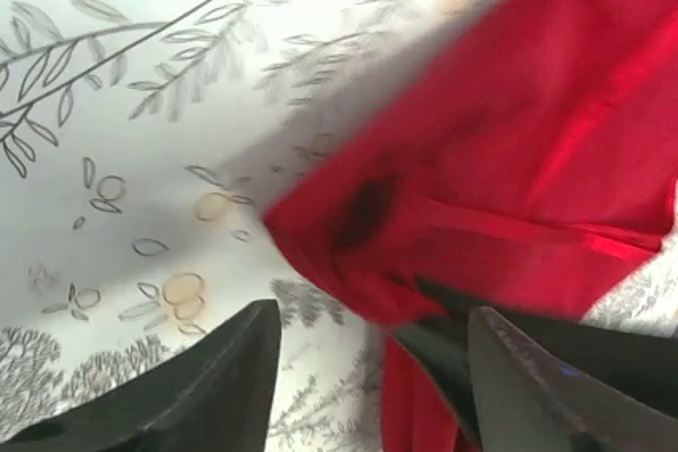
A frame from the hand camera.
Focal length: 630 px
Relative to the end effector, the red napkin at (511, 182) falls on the right.
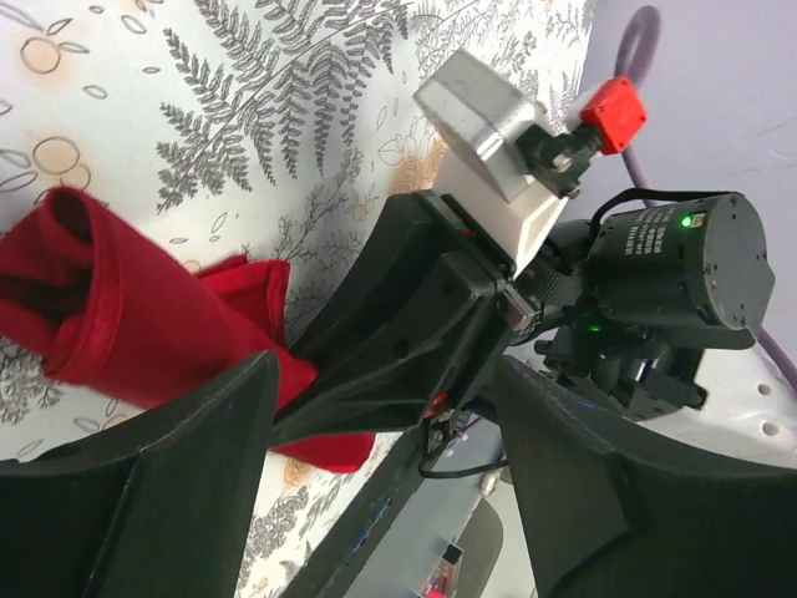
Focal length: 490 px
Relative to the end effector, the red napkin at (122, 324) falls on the left.
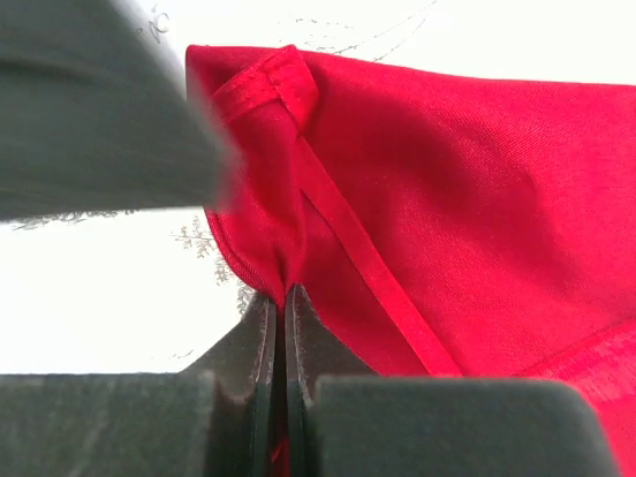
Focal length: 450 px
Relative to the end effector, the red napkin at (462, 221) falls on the right.
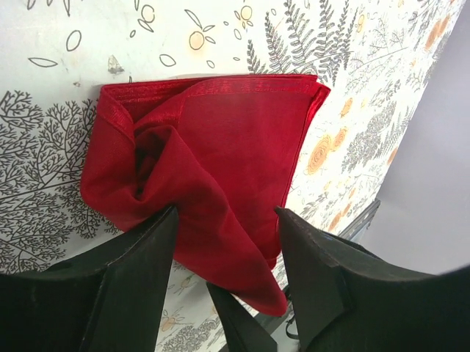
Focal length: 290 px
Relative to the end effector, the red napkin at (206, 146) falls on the left.
